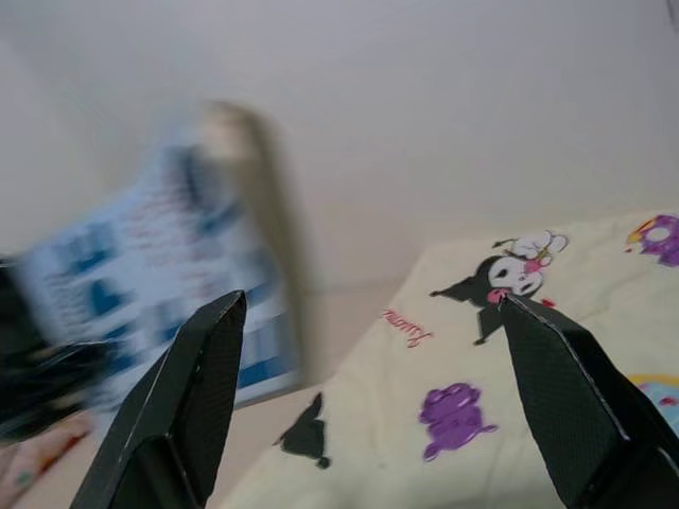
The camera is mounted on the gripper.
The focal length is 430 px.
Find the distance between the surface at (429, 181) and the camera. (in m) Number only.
0.89

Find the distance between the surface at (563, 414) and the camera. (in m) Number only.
0.08

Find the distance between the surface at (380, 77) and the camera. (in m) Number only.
0.83

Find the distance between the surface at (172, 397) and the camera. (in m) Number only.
0.07

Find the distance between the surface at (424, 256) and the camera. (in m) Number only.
0.98

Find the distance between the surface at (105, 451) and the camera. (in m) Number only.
0.07

